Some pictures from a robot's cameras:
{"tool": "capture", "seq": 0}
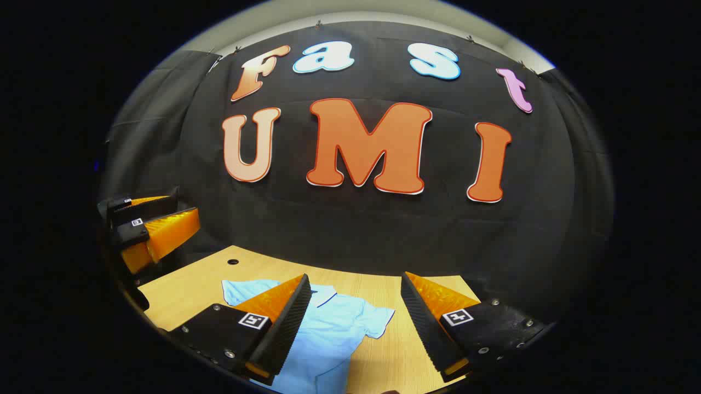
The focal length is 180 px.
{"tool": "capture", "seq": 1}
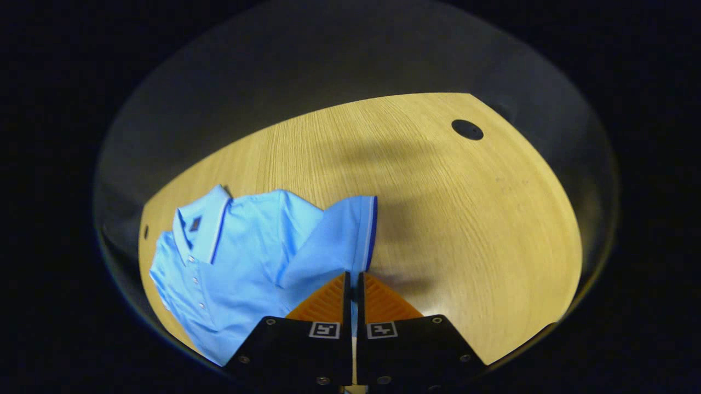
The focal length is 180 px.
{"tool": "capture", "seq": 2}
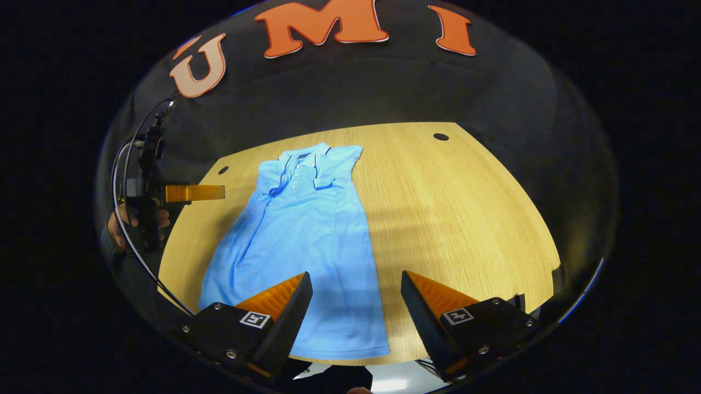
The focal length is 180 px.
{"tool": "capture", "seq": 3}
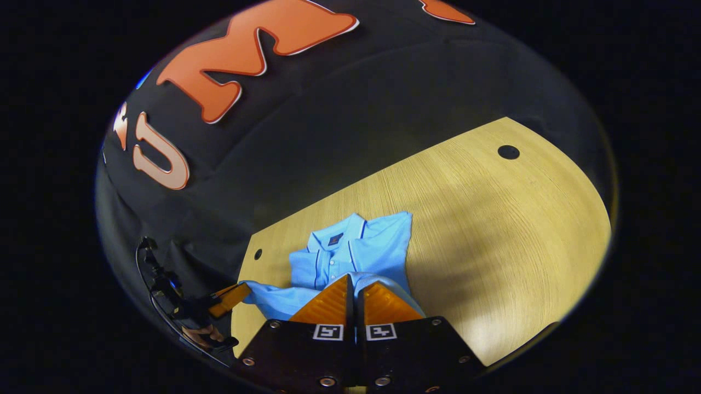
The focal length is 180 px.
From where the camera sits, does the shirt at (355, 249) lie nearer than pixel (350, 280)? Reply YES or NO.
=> NO
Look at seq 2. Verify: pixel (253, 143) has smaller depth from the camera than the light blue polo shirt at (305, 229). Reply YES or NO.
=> NO
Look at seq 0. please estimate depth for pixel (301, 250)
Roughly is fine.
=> approximately 64 cm
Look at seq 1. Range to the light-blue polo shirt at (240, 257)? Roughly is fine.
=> approximately 16 cm
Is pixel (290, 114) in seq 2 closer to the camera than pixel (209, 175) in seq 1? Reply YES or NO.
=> NO
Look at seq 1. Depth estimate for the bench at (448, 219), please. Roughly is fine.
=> approximately 15 cm
